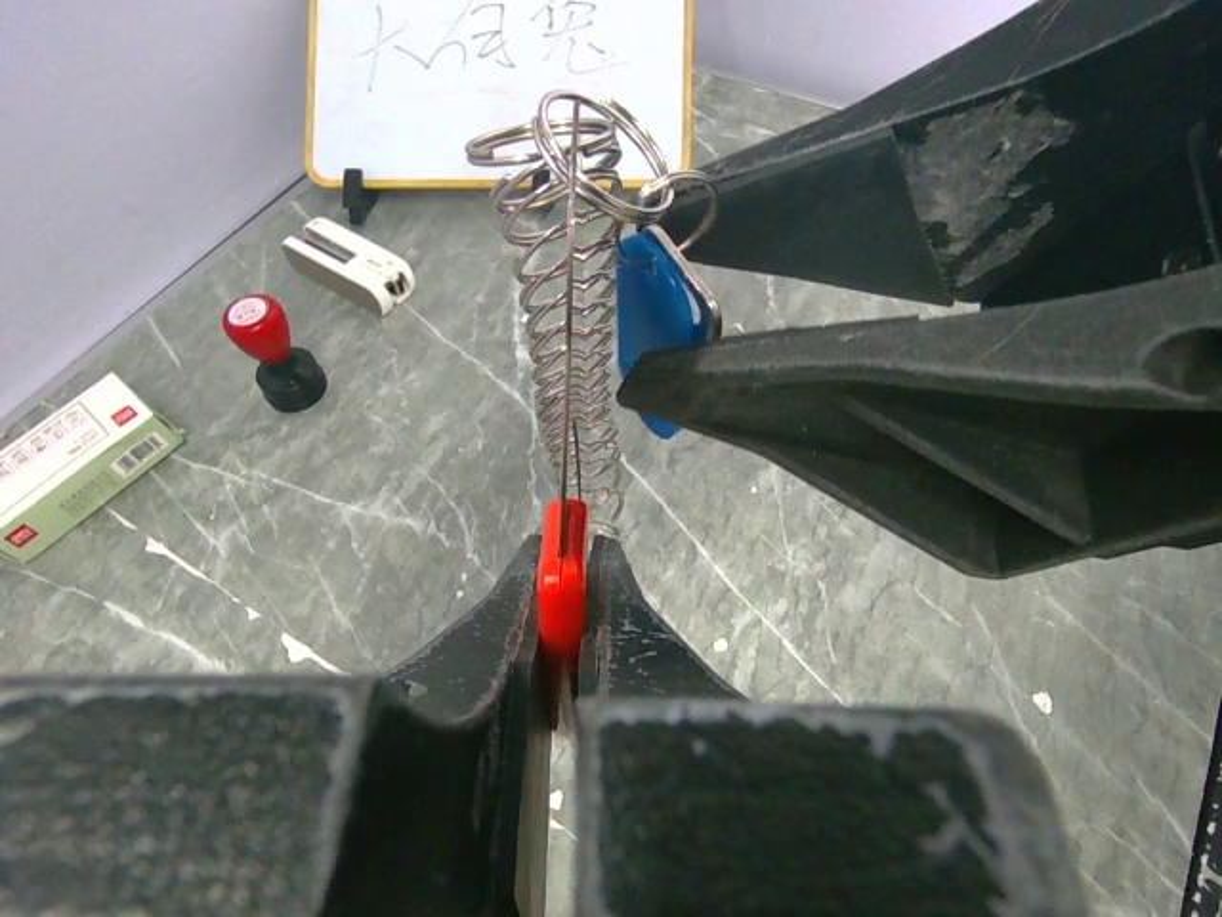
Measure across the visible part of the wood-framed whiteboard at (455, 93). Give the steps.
Actual span ≈ 29.7 cm
Opposite edges: (308, 93), (690, 93)
Span in pixels = 690 − 308 = 382 px
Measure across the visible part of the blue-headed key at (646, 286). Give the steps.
Actual span ≈ 2.0 cm
Opposite edges: (626, 239), (672, 346)
Span in pixels = √((672 − 626)² + (346 − 239)²) = 116 px
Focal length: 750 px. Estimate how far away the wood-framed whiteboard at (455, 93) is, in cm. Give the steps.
Distance = focal length × actual span ÷ span in pixels = 750 × 29.7 ÷ 382 = 58.3 cm
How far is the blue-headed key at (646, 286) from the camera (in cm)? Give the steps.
Distance = focal length × actual span ÷ span in pixels = 750 × 2.0 ÷ 116 = 12.9 cm
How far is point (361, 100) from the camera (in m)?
0.577
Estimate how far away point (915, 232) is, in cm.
14.0
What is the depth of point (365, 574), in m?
0.425
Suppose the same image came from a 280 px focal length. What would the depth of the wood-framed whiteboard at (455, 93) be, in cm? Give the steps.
Distance = focal length × actual span ÷ span in pixels = 280 × 29.7 ÷ 382 = 21.8 cm
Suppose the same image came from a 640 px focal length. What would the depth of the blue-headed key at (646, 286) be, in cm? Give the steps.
Distance = focal length × actual span ÷ span in pixels = 640 × 2.0 ÷ 116 = 11.0 cm
